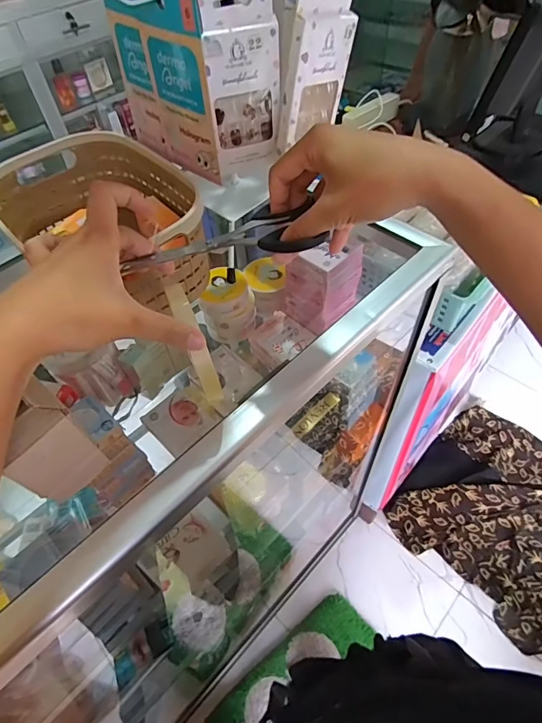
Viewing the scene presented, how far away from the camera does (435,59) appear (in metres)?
1.000

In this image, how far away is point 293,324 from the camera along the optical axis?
2.111ft

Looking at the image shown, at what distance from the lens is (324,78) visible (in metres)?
0.376

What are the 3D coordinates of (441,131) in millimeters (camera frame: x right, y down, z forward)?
(437, -589, 1088)

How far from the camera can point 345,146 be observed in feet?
0.858

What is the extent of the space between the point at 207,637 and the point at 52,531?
89.3 centimetres

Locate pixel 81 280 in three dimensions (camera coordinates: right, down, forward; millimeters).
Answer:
(-111, -47, 248)

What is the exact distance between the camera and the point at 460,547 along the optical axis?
48.22 inches

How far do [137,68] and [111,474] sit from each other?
16.62 inches

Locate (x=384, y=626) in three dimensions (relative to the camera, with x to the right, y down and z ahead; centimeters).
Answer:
(30.3, 70.7, 113.3)

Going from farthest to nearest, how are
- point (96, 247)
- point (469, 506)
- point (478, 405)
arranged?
point (478, 405) → point (469, 506) → point (96, 247)

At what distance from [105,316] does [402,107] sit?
1.238 meters

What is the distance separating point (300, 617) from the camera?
1.141m

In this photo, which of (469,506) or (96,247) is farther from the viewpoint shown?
(469,506)

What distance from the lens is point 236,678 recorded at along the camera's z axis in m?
1.095

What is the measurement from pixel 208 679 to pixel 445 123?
1464mm

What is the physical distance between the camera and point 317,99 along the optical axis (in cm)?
39.4

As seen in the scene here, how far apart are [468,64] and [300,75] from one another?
2.903ft

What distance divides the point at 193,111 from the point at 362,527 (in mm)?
1203

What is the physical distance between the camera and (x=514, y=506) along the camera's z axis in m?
1.270

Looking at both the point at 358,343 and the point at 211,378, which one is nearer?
the point at 211,378

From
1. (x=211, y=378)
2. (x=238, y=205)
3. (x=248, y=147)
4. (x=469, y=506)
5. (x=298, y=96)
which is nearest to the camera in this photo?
(x=211, y=378)

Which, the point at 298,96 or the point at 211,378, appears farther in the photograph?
the point at 298,96
